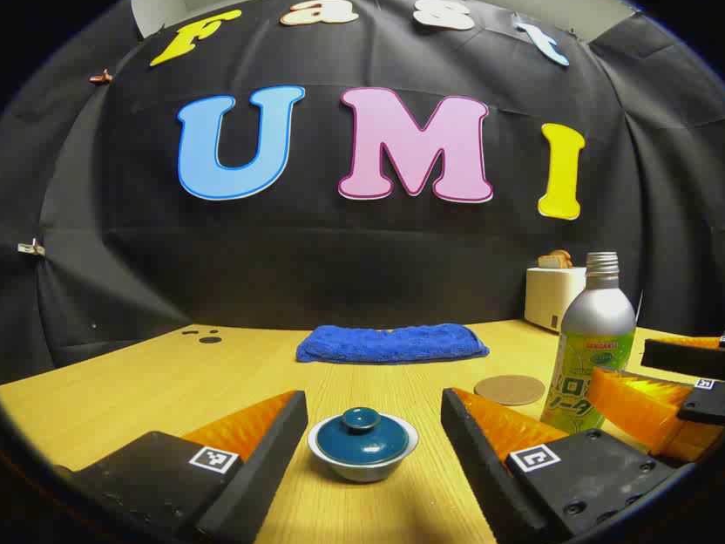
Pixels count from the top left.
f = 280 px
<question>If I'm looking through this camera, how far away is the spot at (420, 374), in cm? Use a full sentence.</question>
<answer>From the viewpoint of this photo, the spot at (420, 374) is 40.3cm away.</answer>
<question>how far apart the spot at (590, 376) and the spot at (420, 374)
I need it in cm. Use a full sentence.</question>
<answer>Measured point to point, the spot at (590, 376) and the spot at (420, 374) are 29.0cm apart.</answer>
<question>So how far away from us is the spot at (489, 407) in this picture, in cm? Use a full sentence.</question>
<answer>The camera sees the spot at (489, 407) at a depth of 11.3cm.</answer>
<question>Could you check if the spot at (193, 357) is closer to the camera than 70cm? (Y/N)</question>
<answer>Y.</answer>
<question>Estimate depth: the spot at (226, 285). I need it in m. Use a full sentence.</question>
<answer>The camera is separated from the spot at (226, 285) by 0.634m.</answer>
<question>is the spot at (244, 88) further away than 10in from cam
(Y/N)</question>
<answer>Y.</answer>
